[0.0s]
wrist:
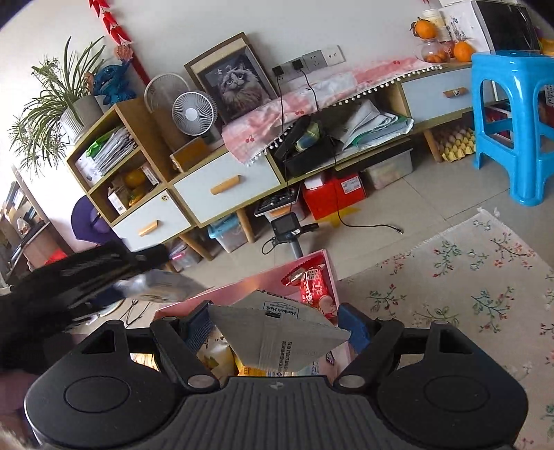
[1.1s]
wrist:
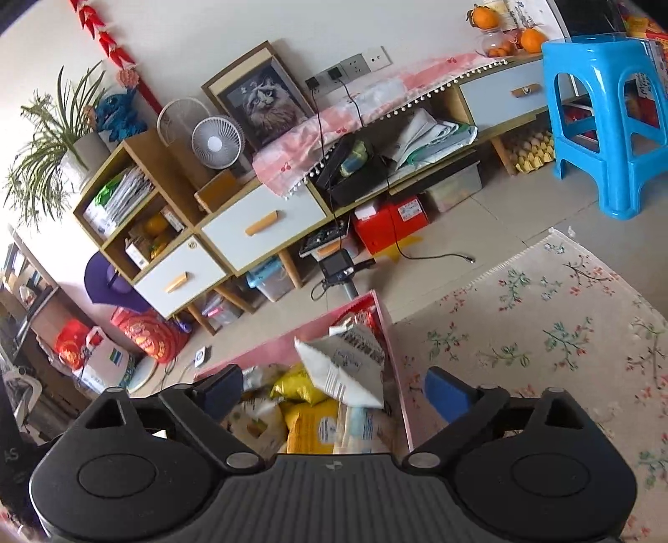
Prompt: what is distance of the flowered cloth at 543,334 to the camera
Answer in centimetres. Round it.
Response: About 21 cm.

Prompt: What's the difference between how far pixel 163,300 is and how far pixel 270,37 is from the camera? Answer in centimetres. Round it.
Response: About 27 cm.

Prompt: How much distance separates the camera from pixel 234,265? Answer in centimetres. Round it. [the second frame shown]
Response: About 101 cm.

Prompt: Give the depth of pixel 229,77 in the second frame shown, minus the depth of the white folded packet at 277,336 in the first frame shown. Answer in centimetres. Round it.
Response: 72 cm.

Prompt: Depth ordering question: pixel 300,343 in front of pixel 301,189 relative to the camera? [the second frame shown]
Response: Yep.

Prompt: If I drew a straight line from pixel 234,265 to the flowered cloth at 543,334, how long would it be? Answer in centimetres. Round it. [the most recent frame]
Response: About 96 cm.

